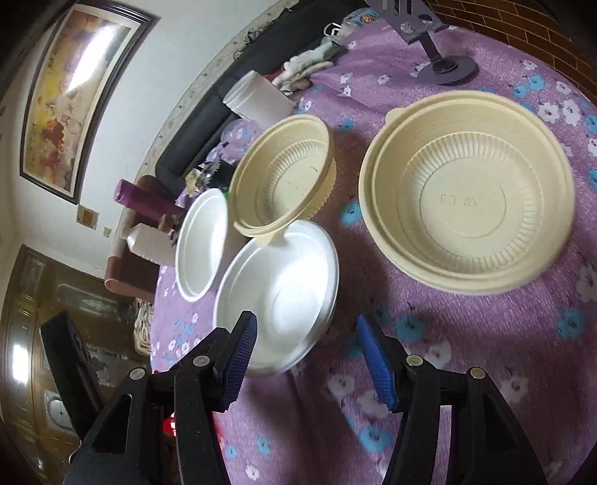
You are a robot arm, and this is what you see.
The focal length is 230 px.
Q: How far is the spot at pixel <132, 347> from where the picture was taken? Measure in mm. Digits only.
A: 2353
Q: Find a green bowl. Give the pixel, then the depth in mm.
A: Not in the image
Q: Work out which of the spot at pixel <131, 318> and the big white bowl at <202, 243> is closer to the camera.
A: big white bowl at <202, 243>
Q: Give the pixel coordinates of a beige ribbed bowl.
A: <284, 175>
